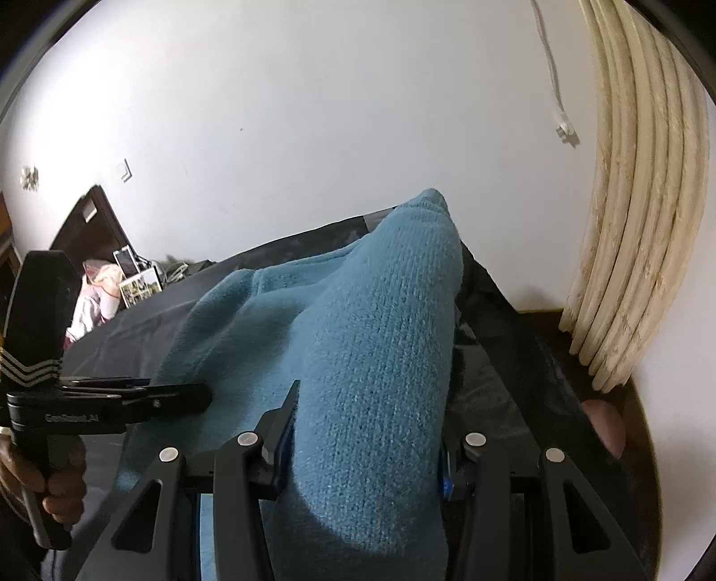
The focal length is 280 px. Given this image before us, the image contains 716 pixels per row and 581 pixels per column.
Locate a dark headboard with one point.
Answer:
(89,219)

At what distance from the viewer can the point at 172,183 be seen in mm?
745

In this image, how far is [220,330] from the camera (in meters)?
0.189

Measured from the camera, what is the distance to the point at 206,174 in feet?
2.372

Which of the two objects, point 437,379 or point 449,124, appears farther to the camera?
point 449,124

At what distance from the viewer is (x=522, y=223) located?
707 mm

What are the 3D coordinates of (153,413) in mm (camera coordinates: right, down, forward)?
(-118, 55, 114)

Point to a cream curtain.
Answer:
(635,201)

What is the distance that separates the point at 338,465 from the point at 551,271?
100.6 centimetres

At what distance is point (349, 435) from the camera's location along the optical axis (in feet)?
0.247

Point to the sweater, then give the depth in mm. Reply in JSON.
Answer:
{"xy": [381, 313], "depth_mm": 100}

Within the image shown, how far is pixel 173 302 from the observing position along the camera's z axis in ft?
1.191

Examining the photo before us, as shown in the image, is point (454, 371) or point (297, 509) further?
point (454, 371)

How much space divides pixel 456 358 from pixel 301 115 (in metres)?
0.734

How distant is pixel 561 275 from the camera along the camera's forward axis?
79.7 centimetres

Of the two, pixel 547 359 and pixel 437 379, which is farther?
pixel 547 359

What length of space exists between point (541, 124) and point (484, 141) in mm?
185

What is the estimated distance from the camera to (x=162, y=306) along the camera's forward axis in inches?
14.41

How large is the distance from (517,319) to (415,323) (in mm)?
136

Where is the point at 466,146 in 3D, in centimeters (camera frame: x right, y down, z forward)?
(27.1, -44.4, 58.9)
